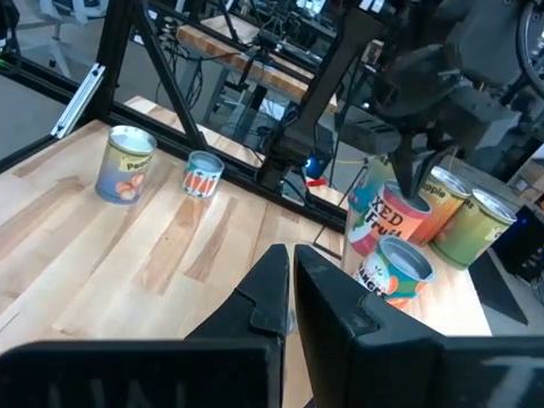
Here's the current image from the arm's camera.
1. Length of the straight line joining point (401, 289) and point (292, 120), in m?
0.40
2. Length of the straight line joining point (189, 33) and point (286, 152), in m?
1.18
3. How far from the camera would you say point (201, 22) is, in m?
1.76
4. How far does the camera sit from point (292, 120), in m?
0.67
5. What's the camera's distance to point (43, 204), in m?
0.48
